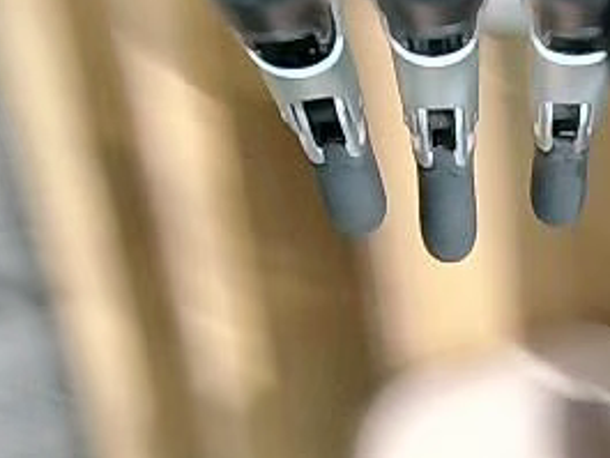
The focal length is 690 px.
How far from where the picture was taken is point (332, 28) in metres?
0.122

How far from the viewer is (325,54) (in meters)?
0.129

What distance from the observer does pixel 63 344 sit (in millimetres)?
683

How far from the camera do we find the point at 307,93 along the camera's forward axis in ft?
0.463

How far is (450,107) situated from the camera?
0.135m

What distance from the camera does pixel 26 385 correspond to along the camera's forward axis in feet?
2.194
